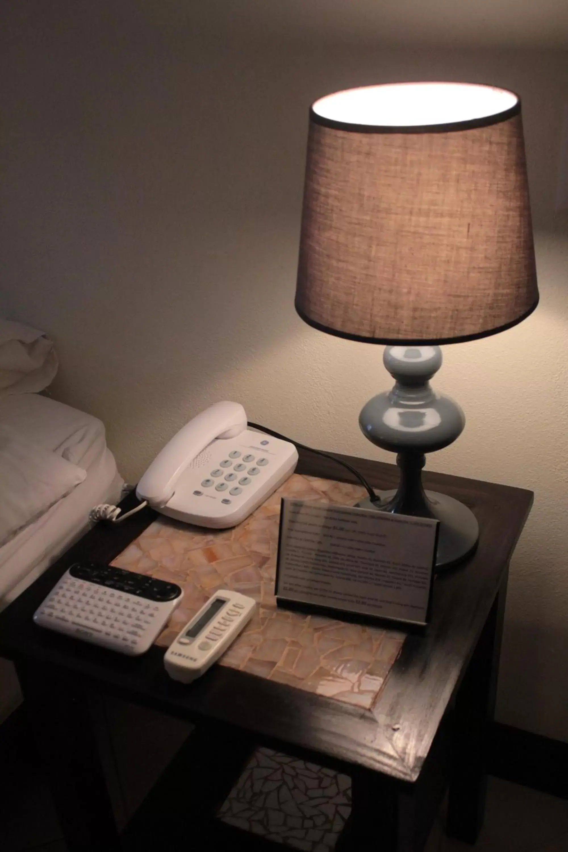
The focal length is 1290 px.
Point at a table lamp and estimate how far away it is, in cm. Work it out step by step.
Location: (418, 256)
Edge pixels: (415, 83), (438, 567)
Size in the image = √((438 − 415)² + (567 − 83)²) = 485 px
Physical size ≈ 44.9 cm
Depth = focal length × physical size ÷ size in the image = 1290 × 44.9 ÷ 485 = 119.4 cm
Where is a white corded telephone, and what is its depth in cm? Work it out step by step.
Location: (214, 470)
Edge pixels: (91, 516), (290, 443)
Size in the image = √((290 − 91)² + (516 − 443)²) = 212 px
Physical size ≈ 24.8 cm
Depth = focal length × physical size ÷ size in the image = 1290 × 24.8 ÷ 212 = 150.9 cm
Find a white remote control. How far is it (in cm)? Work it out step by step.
Location: (110, 607)
Edge pixels: (42, 605), (175, 608)
Size in the image = √((175 − 42)² + (608 − 605)²) = 133 px
Physical size ≈ 13.7 cm
Depth = focal length × physical size ÷ size in the image = 1290 × 13.7 ÷ 133 = 132.9 cm
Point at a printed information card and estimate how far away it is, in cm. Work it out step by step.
Location: (355, 560)
Edge pixels: (279, 544), (432, 575)
Size in the image = √((432 − 279)² + (575 − 544)²) = 156 px
Physical size ≈ 15.9 cm
Depth = focal length × physical size ÷ size in the image = 1290 × 15.9 ÷ 156 = 131.5 cm
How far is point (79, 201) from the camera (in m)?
1.70
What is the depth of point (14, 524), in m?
1.56
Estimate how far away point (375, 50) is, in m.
1.42
